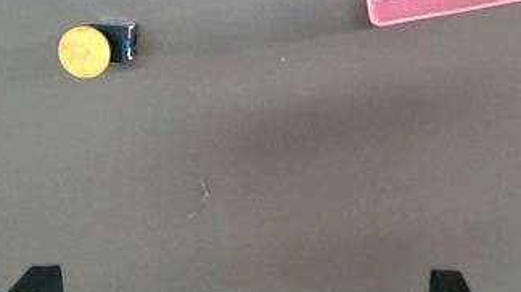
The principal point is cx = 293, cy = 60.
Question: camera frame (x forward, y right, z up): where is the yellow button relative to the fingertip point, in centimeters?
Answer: (29.1, -14.2, 6.7)

